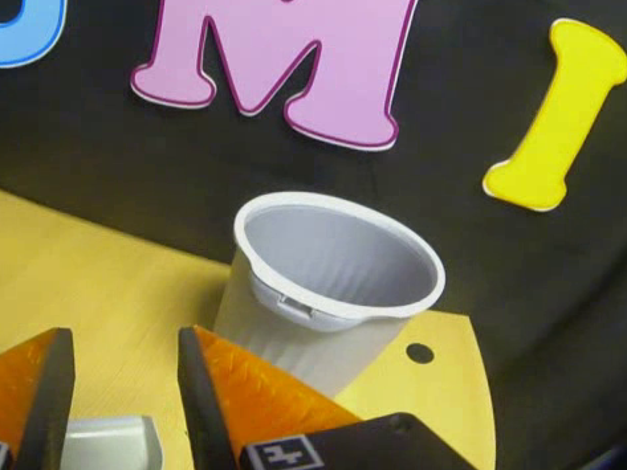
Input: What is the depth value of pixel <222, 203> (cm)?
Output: Around 63.6 centimetres
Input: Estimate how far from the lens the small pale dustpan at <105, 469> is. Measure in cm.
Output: Around 34.1 centimetres
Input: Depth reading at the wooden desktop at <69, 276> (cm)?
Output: Around 56.1 centimetres
